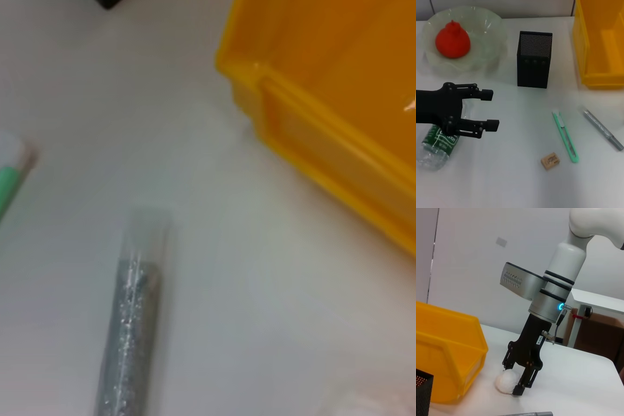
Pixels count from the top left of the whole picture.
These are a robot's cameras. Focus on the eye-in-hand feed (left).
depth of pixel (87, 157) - 22 centimetres
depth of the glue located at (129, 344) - 20 centimetres
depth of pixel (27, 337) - 20 centimetres
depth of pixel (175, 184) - 22 centimetres
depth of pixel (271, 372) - 20 centimetres
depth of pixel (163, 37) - 23 centimetres
